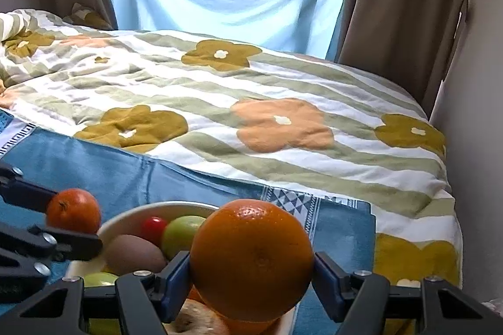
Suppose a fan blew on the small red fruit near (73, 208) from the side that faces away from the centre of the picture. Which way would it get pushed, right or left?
right

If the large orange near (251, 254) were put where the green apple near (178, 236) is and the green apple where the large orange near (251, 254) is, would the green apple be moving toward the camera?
yes

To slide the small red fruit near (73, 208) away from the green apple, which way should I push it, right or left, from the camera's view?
left

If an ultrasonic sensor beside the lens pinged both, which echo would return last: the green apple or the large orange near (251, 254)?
the green apple

